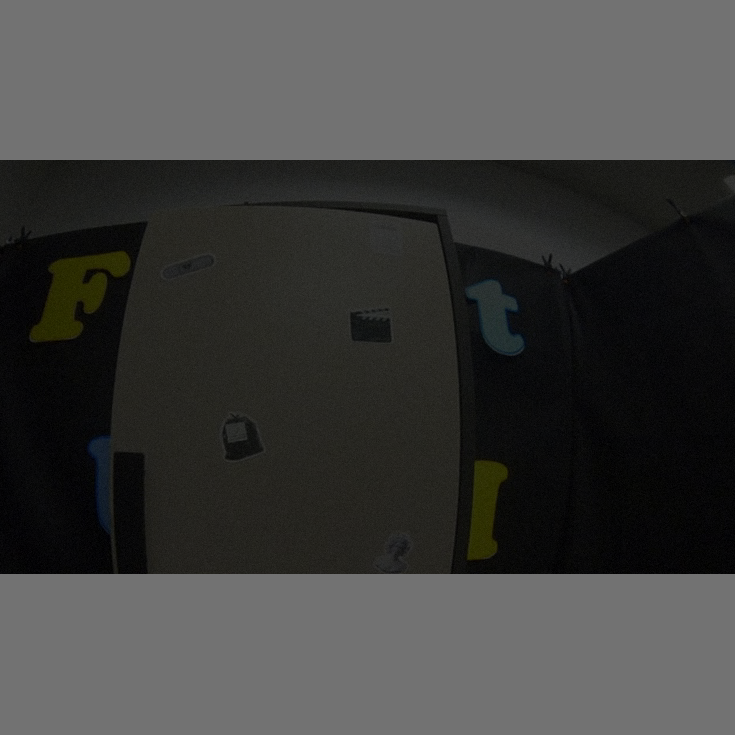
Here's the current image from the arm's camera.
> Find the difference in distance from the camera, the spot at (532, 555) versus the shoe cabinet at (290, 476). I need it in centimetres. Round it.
around 63 cm
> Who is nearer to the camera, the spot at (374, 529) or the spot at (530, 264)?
the spot at (374, 529)
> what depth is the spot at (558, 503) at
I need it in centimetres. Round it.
around 99 cm
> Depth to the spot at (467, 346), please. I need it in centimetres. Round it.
around 39 cm
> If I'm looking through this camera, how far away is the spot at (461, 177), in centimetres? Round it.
around 131 cm
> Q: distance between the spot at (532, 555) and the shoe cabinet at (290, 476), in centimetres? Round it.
around 98 cm
